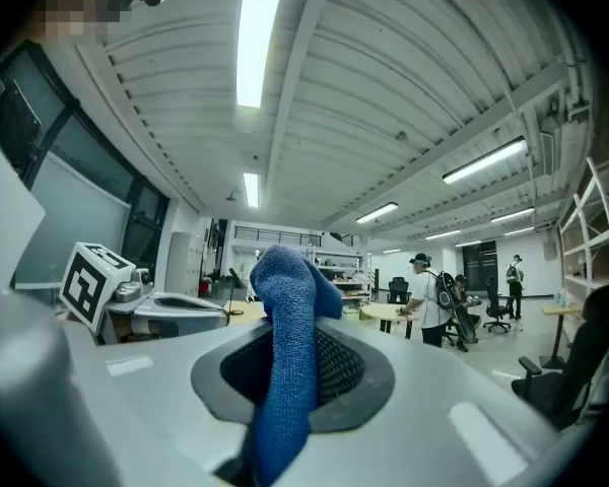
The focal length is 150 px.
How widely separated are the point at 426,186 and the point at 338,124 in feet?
6.441

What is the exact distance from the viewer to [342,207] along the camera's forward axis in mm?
3515

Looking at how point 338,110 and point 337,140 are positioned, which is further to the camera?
point 337,140

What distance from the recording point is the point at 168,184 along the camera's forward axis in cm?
204.6

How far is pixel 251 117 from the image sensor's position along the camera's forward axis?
1.287m

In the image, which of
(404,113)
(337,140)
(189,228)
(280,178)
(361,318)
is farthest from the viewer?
(361,318)

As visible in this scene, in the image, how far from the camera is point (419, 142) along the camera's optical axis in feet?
4.633

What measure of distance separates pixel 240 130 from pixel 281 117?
24.96 inches

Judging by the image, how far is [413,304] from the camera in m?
1.529

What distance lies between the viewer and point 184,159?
1.816 m

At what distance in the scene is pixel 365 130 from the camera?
1415mm

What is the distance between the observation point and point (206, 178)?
7.747 ft

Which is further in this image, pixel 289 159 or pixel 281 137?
pixel 289 159

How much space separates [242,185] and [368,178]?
2278mm

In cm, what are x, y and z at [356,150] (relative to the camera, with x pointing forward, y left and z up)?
(175.2, -68.7, 120.7)

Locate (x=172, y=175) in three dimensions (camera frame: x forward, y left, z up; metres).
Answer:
(2.023, 2.330, 1.205)

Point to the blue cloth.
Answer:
(280, 403)

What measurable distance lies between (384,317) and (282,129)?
243.3 centimetres
